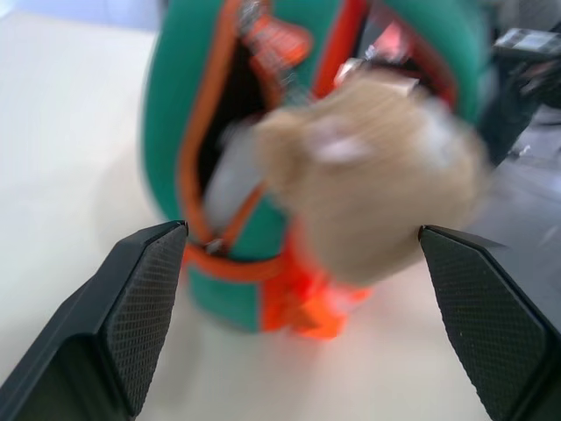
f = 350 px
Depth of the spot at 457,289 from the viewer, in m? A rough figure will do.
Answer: 0.08
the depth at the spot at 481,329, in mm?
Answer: 74
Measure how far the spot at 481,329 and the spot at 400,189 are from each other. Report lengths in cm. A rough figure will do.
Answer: 4
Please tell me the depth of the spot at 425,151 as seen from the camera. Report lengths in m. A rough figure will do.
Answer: 0.10
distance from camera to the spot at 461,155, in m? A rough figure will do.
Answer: 0.10
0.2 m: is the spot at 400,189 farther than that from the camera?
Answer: no
